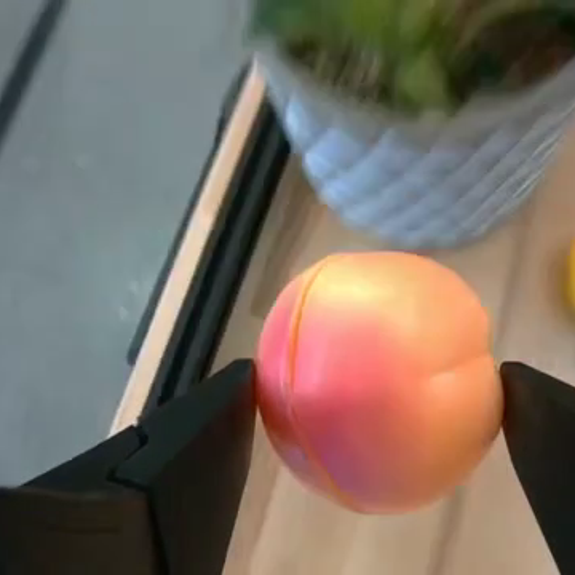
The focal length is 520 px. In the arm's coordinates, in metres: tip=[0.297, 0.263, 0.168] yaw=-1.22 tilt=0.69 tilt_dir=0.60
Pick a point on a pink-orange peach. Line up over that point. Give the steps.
Pink-orange peach: pixel (379, 390)
Going straight down, the gripper lands at: (379, 382)
Error right in the picture ≈ 0.002 m
Error up in the picture ≈ -0.004 m
Picture right, in the arm's axes = (cos(yaw), sin(yaw)) = (cos(-1.22), sin(-1.22)) = (0.344, -0.939)
Picture up, in the arm's axes = (-sin(yaw), cos(yaw)) = (0.939, 0.344)
Move = error right · picture right + error up · picture up = 0.002 · (0.344, -0.939) + (-0.004) · (0.939, 0.344) = (-0.003, -0.003) m
New position = tip + move = (0.297, 0.263) + (-0.003, -0.003) = (0.294, 0.260) m
Distance to move = √((-0.003)² + (-0.003)²) = 0.004 m
Lined up before moving (within 0.02 m)? 0.004 < 0.02, so yes
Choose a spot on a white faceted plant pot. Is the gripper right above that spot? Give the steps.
White faceted plant pot: pixel (420, 178)
Going straight down, the gripper lands at: (379, 382)
Error right in the picture ≈ 0.011 m
Error up in the picture ≈ 0.078 m
Picture right, in the arm's axes = (cos(yaw), sin(yaw)) = (cos(-1.22), sin(-1.22)) = (0.344, -0.939)
Picture up, in the arm's axes = (-sin(yaw), cos(yaw)) = (0.939, 0.344)
Move = error right · picture right + error up · picture up = 0.011 · (0.344, -0.939) + 0.078 · (0.939, 0.344) = (0.077, 0.017) m
New position = tip + move = (0.297, 0.263) + (0.077, 0.017) = (0.374, 0.280) m
Distance to move = √(0.077² + 0.017²) = 0.079 m
Lined up (within 0.02 m)? 0.079 ≥ 0.02, so no
